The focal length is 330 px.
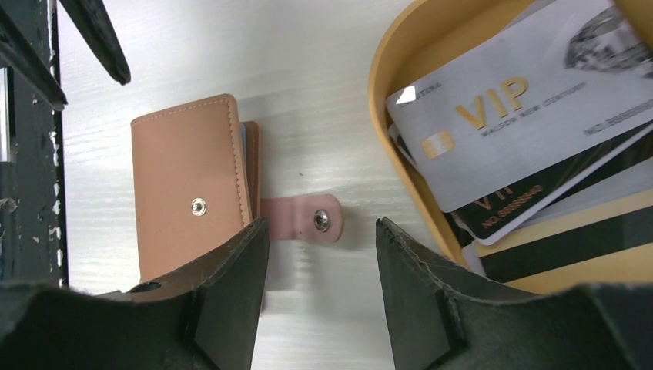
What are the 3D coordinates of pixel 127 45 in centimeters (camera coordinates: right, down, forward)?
(-12.6, -8.9, 21.0)

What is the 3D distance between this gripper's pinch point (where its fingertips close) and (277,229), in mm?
36

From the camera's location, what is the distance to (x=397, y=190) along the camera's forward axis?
15.8 centimetres

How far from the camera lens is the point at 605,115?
11.8cm

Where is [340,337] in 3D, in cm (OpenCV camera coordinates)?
(0.8, 7.5, 16.5)

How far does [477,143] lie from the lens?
0.426 feet

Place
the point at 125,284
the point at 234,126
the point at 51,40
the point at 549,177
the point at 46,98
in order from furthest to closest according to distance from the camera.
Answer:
the point at 51,40 → the point at 125,284 → the point at 234,126 → the point at 549,177 → the point at 46,98

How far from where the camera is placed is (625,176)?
126 mm

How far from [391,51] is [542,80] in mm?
58

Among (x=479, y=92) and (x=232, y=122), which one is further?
(x=232, y=122)

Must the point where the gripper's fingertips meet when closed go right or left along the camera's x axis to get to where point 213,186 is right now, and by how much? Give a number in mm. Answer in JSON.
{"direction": "left", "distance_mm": 52}

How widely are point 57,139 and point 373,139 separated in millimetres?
218

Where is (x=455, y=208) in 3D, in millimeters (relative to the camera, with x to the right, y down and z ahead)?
(52, 9, 132)

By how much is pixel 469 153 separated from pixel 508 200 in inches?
0.92

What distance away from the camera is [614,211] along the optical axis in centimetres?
12.7

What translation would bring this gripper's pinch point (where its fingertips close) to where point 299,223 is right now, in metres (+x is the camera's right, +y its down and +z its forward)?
(-0.011, 0.003, 0.023)

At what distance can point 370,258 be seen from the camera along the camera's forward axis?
16.2 centimetres

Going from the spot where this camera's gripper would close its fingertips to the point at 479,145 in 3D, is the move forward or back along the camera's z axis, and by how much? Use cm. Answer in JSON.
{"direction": "back", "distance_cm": 2.0}

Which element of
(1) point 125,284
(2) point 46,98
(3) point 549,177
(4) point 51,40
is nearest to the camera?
(2) point 46,98

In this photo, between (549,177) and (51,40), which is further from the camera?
(51,40)

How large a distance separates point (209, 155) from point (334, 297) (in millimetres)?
94

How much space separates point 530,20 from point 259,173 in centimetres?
13.8

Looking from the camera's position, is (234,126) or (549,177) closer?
(549,177)

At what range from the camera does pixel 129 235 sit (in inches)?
8.14

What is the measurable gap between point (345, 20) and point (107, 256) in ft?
0.66

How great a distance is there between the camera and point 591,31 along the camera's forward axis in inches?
4.70

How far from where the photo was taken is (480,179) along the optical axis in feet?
0.42
